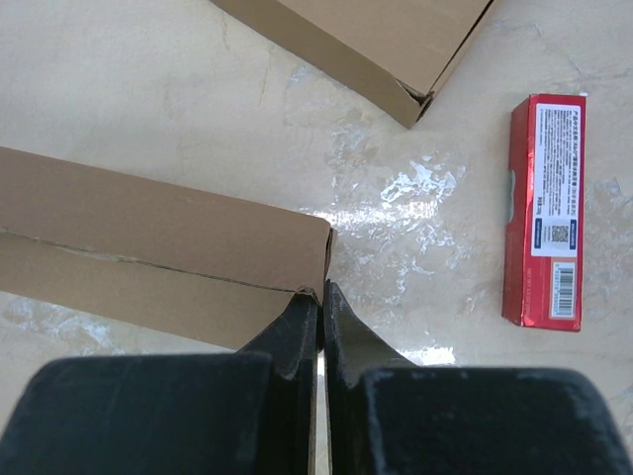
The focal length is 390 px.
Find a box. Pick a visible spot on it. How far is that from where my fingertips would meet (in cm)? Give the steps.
Where the fingertips would meet: at (320, 290), depth ≈ 14.9 cm
Box: at (544, 237), depth ≈ 30.4 cm
Forward = object depth - fingertip depth = 30.4 - 14.9 = 15.5 cm
Right of the fingertips ≈ 17.5 cm
Down from the fingertips ≈ -2.3 cm
Straight-line distance = √(forward² + right² + down²) = √(15.5² + 17.5² + (-2.3)²) = 23.5 cm
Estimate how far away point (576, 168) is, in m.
0.303
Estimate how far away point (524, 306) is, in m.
0.306
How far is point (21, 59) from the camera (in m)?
0.356
